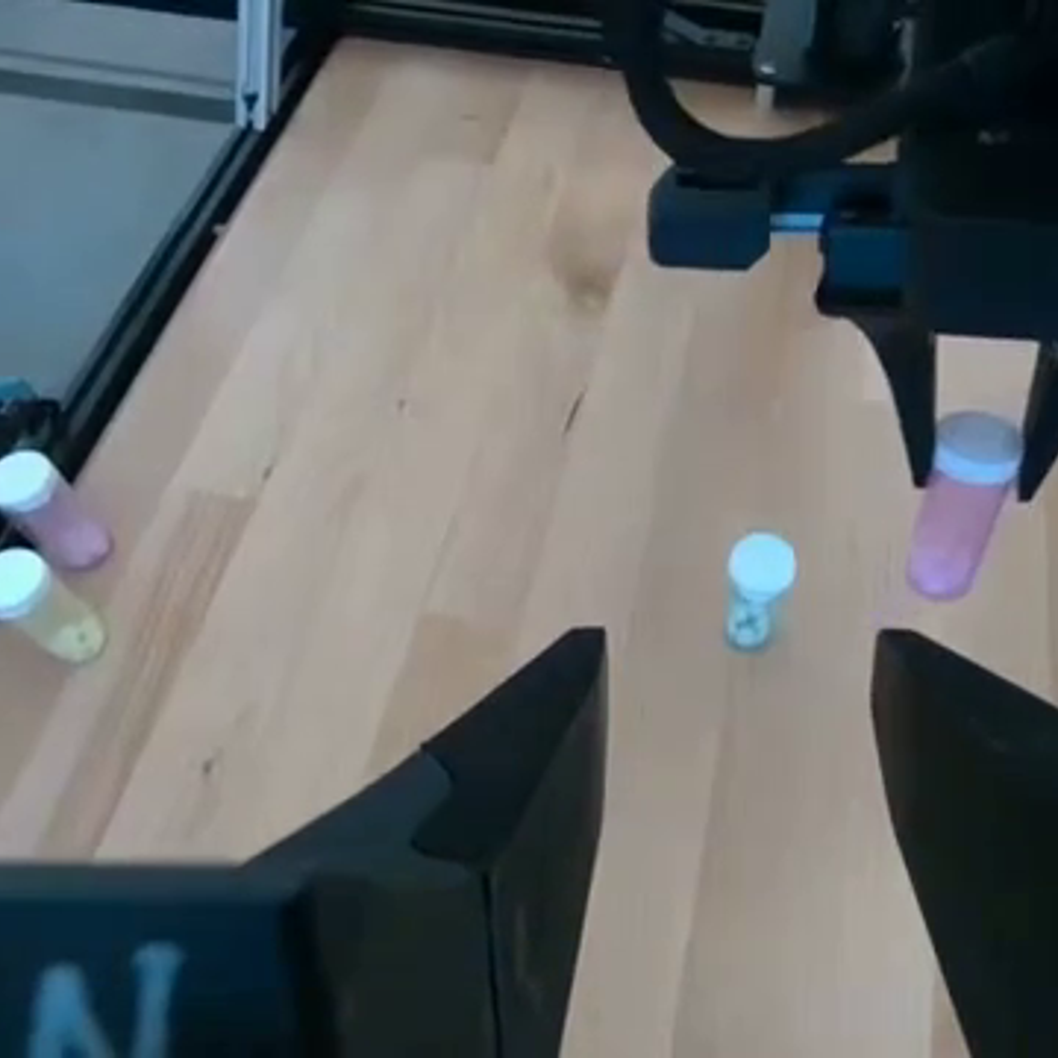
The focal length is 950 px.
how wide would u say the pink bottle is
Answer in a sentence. My estimate is 24 mm.
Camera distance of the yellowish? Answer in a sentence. That's 366 mm.
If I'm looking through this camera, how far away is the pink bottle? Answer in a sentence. That's 288 mm.
